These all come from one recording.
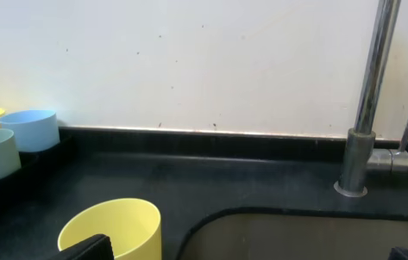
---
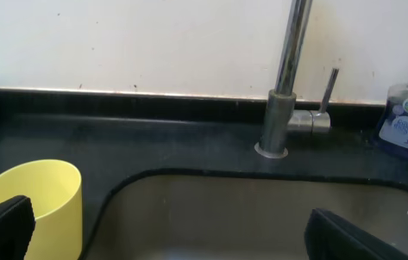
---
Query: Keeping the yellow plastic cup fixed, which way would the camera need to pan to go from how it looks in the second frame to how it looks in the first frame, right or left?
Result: left
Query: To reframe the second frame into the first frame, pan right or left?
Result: left
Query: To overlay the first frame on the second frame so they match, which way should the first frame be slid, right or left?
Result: left
